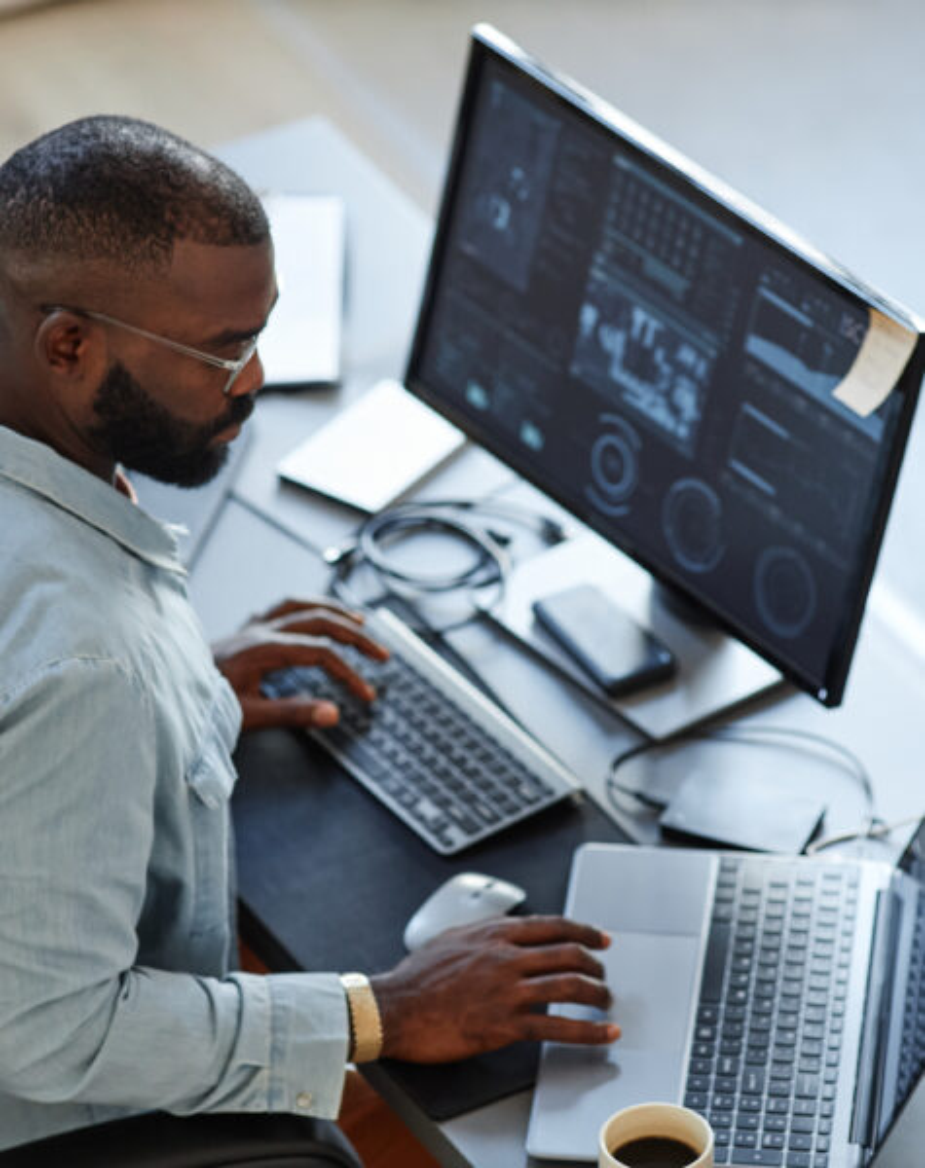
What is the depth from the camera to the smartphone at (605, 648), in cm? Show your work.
Opposite edges: (557, 591), (653, 687)
Real span across the line of sight ≈ 11.2 cm
Span in the image = sqrt((653 - 557)^2 + (687 - 591)^2) = 136 px
Focal length ≈ 3070 px
Depth = focal length * real span / span in the image = 3070 * 11.2 / 136 = 252.8 cm
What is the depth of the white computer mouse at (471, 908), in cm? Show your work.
Opposite edges: (403, 938), (524, 891)
Real span across the line of sight ≈ 9.8 cm
Span in the image = sqrt((524 - 403)^2 + (938 - 891)^2) = 130 px
Depth = focal length * real span / span in the image = 3070 * 9.8 / 130 = 231.4 cm
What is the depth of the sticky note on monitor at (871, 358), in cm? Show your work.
Opposite edges: (896, 320), (854, 413)
Real span across the line of sight ≈ 7.6 cm
Span in the image = sqrt((896 - 854)^2 + (413 - 320)^2) = 102 px
Depth = focal length * real span / span in the image = 3070 * 7.6 / 102 = 228.7 cm
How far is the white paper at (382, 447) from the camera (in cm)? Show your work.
Opposite edges: (277, 471), (464, 438)
Real span across the line of sight ≈ 17.3 cm
Span in the image = sqrt((464 - 277)^2 + (471 - 438)^2) = 190 px
Depth = focal length * real span / span in the image = 3070 * 17.3 / 190 = 279.5 cm
